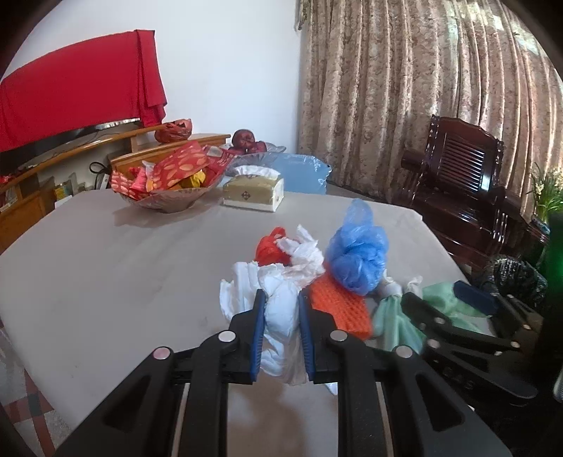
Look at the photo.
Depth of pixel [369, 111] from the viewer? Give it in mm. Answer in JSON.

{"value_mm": 1689}

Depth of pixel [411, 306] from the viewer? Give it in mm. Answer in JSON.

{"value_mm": 132}

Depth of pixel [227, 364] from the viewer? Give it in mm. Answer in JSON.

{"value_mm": 67}

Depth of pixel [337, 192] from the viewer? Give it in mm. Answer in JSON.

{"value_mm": 2055}

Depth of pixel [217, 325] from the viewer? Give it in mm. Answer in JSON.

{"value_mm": 213}

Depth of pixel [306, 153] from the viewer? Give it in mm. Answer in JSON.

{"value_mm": 2424}

